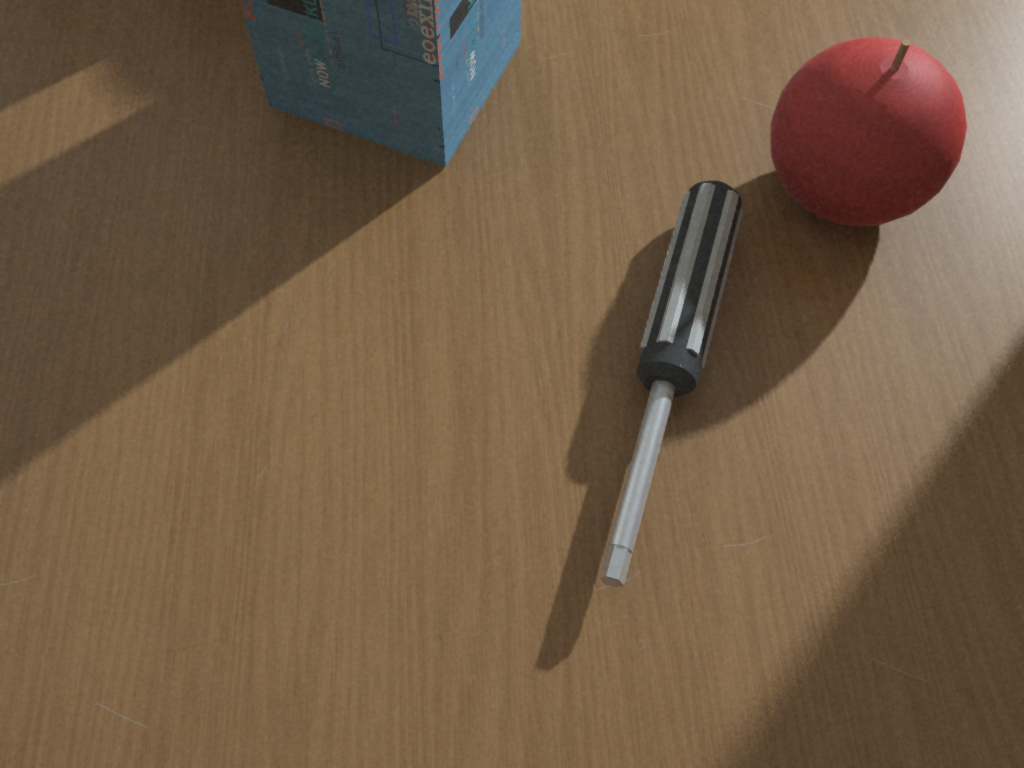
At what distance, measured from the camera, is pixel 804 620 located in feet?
0.927

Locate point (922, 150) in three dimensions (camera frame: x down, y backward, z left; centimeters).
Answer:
(-7.1, -30.7, -12.5)

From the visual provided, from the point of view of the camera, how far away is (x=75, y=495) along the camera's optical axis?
298 mm

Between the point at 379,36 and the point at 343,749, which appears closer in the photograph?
the point at 343,749

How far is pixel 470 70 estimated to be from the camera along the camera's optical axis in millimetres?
348

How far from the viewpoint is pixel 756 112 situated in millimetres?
376

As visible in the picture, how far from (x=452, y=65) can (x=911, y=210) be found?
0.156m

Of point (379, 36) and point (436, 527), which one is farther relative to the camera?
point (379, 36)

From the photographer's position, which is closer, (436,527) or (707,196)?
(436,527)

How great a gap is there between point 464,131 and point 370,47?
53mm

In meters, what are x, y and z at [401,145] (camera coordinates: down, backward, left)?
(-0.085, -0.360, 0.039)

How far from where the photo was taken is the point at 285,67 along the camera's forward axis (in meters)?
0.350

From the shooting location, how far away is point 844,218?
329 millimetres

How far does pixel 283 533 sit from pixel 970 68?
12.15 inches

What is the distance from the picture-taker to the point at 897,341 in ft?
1.075

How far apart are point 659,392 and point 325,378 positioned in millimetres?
104

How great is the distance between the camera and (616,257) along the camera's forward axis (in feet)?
1.124

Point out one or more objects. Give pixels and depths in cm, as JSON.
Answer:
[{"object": "screwdriver", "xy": [675, 343], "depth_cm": 30.4}]
